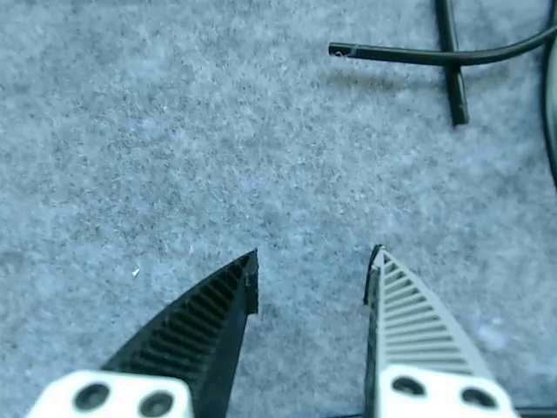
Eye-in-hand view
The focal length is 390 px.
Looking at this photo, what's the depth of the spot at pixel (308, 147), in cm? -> 13.3 cm
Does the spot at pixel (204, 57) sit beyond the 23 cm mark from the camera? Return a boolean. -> false
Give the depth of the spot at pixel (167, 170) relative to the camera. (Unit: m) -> 0.144 m
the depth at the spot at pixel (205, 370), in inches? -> 3.3 in
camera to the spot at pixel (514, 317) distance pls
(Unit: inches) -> 4.7 in
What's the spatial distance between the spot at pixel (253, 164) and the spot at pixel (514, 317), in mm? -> 95 mm
